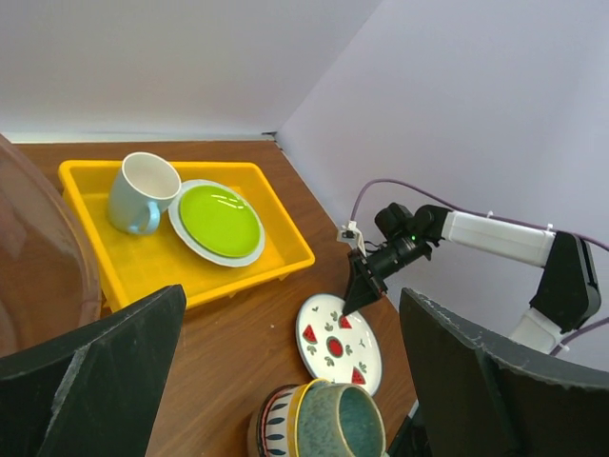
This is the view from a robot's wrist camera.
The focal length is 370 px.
<question>Is point (473, 35) more than 10 inches from where the picture was taken? True or false?</question>
<answer>True</answer>
<question>Is point (239, 249) more than 50 inches from where the picture was taken? True or false?</question>
<answer>False</answer>
<question>Is the plastic bin at pixel (38, 248) more than 30 inches from where the picture was taken? True or false?</question>
<answer>False</answer>
<question>Is point (433, 159) more than 50 inches from where the picture was taken? True or false?</question>
<answer>False</answer>
<question>Is point (266, 378) more than 49 inches from where the picture was taken? True or false?</question>
<answer>False</answer>
<question>Is point (550, 201) more than 60 inches from where the picture was taken? True or false?</question>
<answer>False</answer>
<question>Estimate depth: point (575, 105).</question>
<answer>Its depth is about 27 inches.</answer>
<question>how far away is point (168, 16) from the camera in this shot</question>
<answer>22 inches, roughly.</answer>
